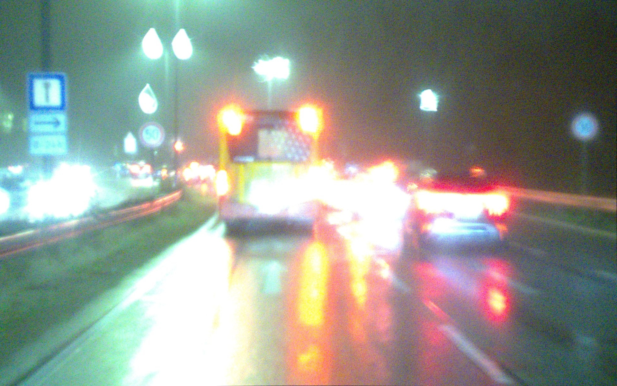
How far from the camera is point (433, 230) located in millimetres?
20768

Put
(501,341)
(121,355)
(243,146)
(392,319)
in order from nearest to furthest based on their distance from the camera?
1. (121,355)
2. (501,341)
3. (392,319)
4. (243,146)

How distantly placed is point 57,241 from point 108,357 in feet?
27.3

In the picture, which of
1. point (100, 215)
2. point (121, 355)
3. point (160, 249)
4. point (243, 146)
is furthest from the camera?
point (243, 146)

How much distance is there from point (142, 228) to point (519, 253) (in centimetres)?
968

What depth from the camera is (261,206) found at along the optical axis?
2705cm

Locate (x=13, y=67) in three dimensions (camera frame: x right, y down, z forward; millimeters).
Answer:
(-4599, -1898, 17289)

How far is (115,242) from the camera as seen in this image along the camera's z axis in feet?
70.9

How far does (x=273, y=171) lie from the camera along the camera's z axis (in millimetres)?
27018

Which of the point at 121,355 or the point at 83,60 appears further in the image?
the point at 83,60

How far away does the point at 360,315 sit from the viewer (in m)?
12.4

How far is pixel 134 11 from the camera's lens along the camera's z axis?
1752 cm

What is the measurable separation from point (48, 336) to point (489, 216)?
12.1 m

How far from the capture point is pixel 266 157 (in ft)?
88.7

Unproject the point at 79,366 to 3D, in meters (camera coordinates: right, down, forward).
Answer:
(-1.83, 1.42, 8.89)

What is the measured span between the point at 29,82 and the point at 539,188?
39473 millimetres

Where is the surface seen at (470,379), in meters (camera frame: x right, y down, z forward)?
(1.27, 1.45, 8.46)

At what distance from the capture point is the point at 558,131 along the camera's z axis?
33.1 m

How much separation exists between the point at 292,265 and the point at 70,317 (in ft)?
50.8

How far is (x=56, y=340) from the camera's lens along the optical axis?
1027 cm

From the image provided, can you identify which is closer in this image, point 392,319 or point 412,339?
point 412,339

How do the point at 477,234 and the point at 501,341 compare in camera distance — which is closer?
the point at 501,341

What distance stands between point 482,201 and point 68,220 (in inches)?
313
